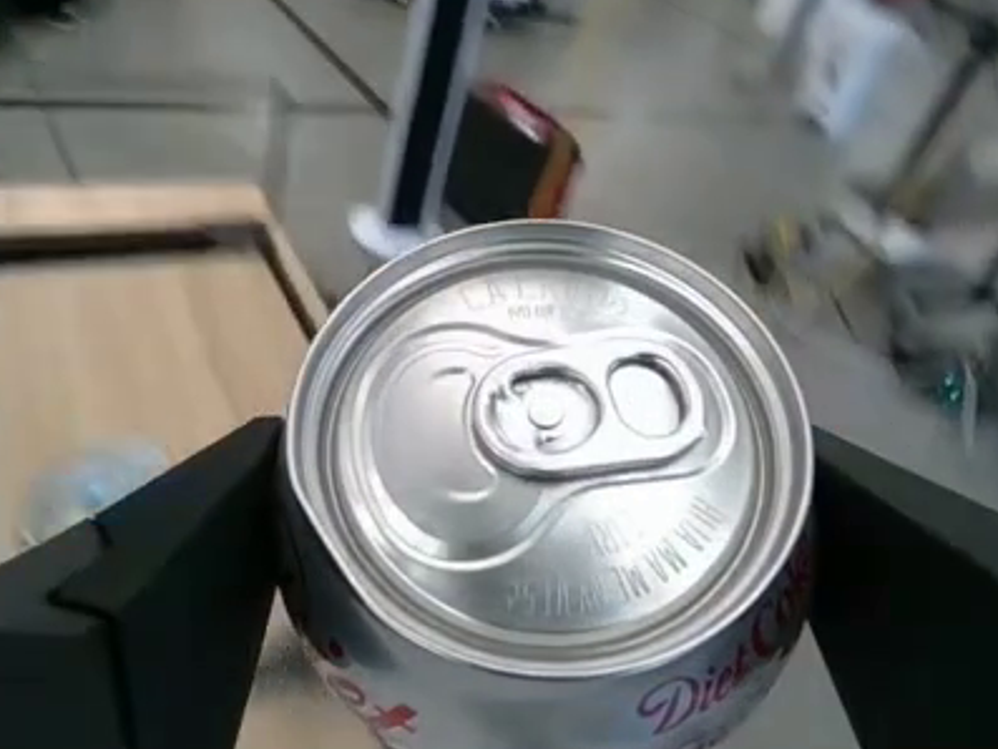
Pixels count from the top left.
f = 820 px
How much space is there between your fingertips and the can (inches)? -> 0.9 inches
